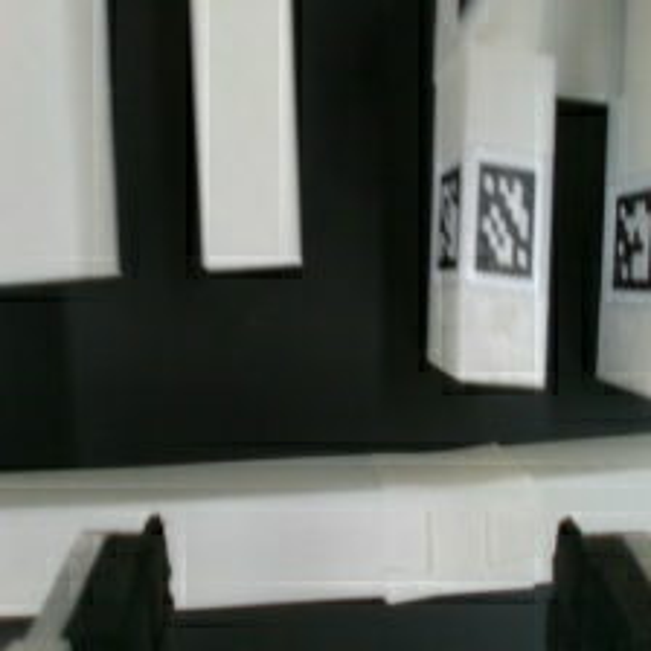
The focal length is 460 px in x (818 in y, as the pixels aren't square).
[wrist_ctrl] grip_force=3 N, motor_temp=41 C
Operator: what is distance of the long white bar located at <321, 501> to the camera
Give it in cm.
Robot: 15.0 cm
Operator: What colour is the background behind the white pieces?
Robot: Black
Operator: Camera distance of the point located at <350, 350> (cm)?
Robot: 18.0 cm
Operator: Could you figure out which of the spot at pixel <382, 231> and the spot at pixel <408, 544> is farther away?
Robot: the spot at pixel <382, 231>
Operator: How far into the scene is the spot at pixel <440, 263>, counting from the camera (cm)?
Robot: 16.9 cm
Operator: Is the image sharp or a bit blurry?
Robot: A bit blurry
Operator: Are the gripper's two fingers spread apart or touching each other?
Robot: Spread apart
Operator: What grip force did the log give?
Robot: 3 N
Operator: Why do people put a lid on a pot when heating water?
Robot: A lid traps heat and steam, so the water boils sooner.
